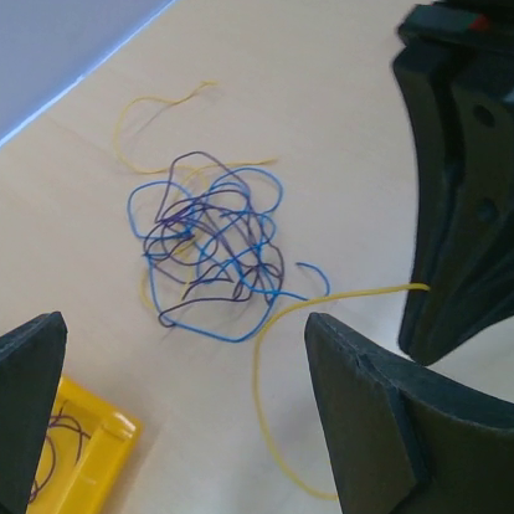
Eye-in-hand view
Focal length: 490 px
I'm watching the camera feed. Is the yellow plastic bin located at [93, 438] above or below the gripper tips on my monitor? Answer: below
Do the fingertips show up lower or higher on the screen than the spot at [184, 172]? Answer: lower
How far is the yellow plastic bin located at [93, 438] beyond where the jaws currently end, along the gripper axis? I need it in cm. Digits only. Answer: 2.8
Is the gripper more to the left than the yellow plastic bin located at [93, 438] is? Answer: no
